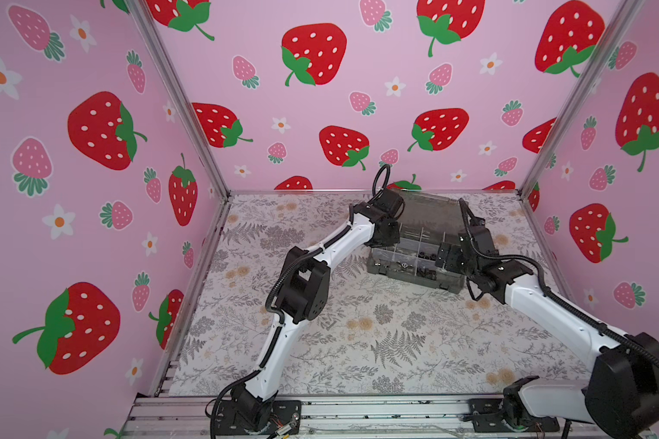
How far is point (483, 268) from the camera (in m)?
0.656
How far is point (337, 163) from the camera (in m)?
1.171
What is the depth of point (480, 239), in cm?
65.1
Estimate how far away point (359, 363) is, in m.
0.840
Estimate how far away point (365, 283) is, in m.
0.988
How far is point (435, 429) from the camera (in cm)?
74.4
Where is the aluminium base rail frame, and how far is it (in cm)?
(378, 429), 74.4 cm
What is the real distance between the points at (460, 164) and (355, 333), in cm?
72.3
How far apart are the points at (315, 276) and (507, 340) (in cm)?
61.4
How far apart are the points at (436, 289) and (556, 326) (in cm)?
47.2
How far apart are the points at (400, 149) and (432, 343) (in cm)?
65.5
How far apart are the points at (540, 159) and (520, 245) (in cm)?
32.8
